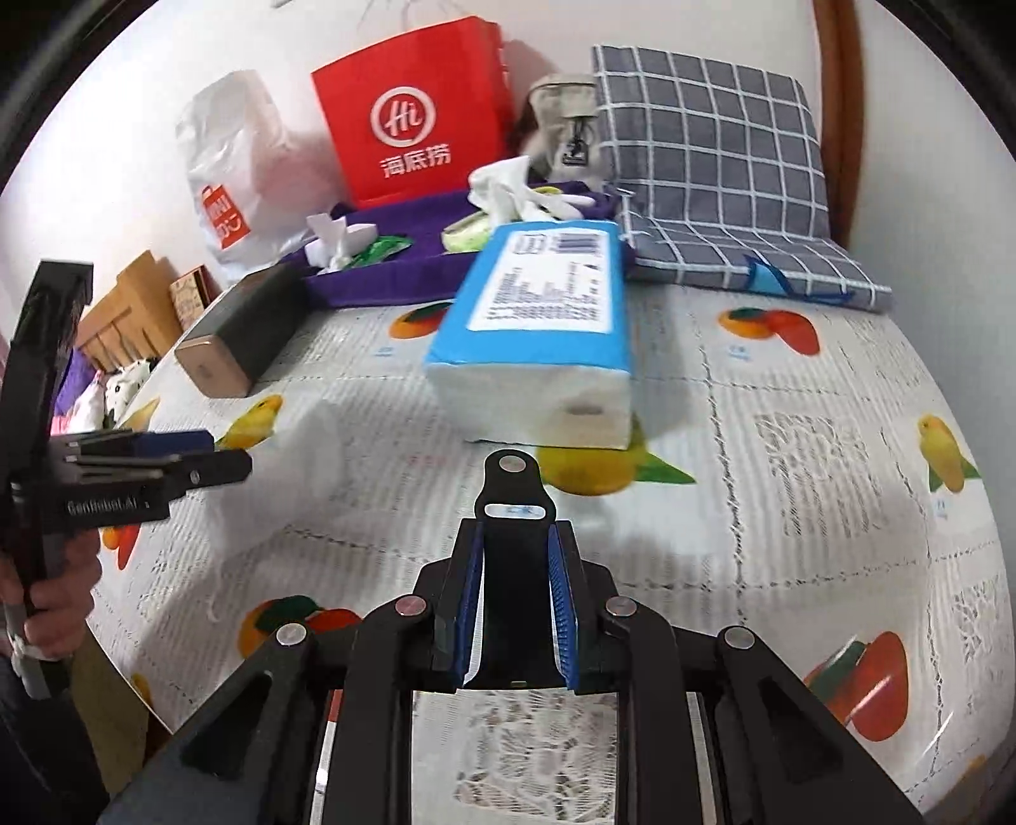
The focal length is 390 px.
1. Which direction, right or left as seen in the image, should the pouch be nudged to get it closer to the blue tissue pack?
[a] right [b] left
a
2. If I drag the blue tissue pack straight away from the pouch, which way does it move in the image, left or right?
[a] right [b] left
a
